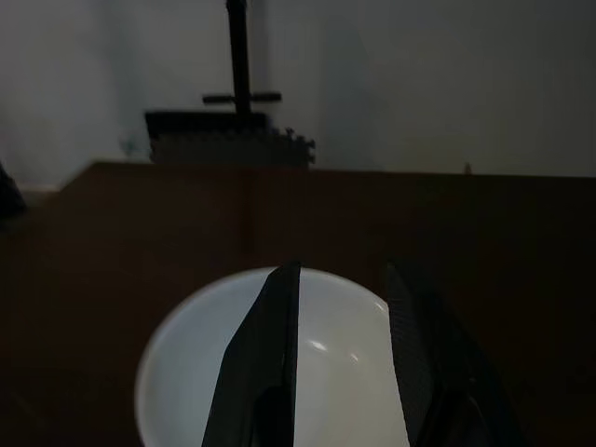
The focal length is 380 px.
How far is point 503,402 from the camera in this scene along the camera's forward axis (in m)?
0.06

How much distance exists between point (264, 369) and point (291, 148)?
1.12m

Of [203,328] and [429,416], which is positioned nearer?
[429,416]

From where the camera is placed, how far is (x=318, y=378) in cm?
22.7

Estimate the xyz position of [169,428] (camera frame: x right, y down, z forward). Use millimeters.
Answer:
(-67, 108, 194)

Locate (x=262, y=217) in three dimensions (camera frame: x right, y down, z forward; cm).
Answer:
(-4.0, -0.1, 40.9)

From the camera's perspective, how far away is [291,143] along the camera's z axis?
1.16m

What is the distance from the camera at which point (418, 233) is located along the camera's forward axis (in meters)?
0.39

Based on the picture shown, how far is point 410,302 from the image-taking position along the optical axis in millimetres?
83

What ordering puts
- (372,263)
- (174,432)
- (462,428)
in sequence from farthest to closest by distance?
(372,263) → (174,432) → (462,428)

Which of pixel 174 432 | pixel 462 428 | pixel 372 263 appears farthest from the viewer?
pixel 372 263

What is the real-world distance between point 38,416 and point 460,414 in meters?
0.24

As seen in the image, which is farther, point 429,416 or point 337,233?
point 337,233

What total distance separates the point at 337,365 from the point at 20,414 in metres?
0.18

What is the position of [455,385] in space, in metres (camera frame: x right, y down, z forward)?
(0.027, 0.029, 0.065)

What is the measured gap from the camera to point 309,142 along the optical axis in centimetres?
115.7

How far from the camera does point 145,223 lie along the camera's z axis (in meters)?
0.39

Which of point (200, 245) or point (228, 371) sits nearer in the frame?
point (228, 371)

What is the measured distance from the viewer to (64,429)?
20.7 centimetres

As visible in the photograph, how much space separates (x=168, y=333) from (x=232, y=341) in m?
0.18

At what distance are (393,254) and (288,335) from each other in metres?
0.30

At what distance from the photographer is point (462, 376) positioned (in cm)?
6.6

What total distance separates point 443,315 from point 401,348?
0.041 ft
